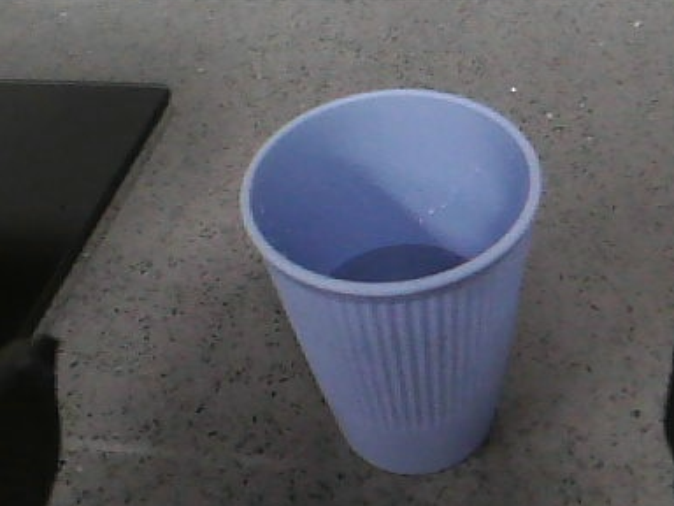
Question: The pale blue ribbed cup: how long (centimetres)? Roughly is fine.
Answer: close to 11 cm

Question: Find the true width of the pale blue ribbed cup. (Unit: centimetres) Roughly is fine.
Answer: I'd put it at 7 cm.

